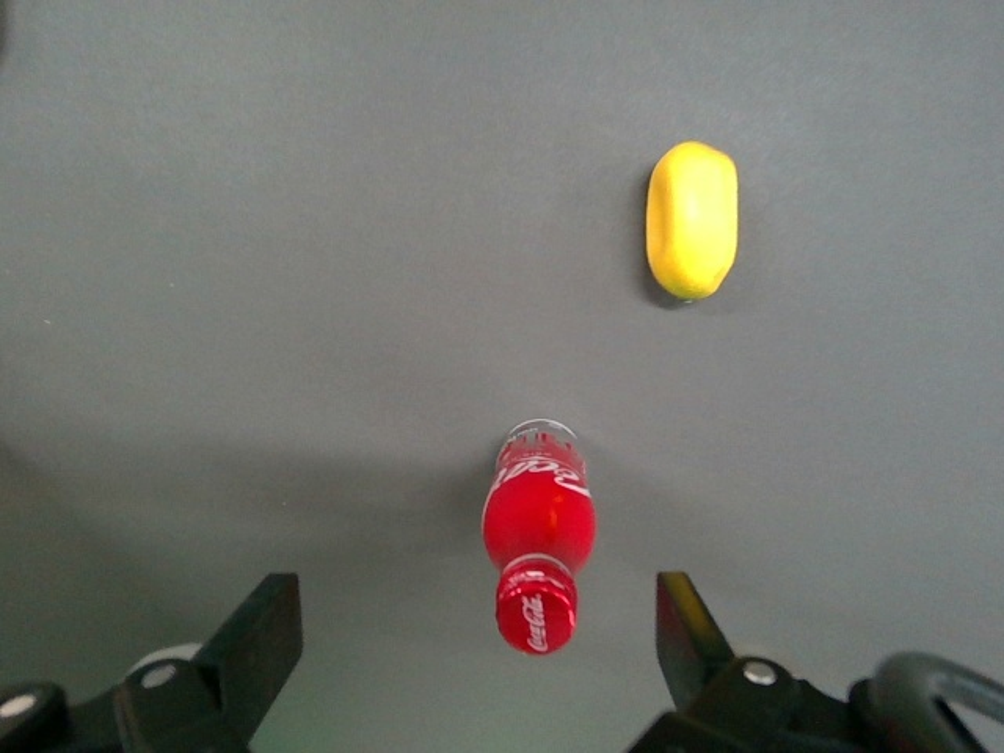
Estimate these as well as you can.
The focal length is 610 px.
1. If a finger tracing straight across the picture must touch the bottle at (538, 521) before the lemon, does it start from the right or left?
left
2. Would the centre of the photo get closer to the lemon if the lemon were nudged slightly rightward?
no
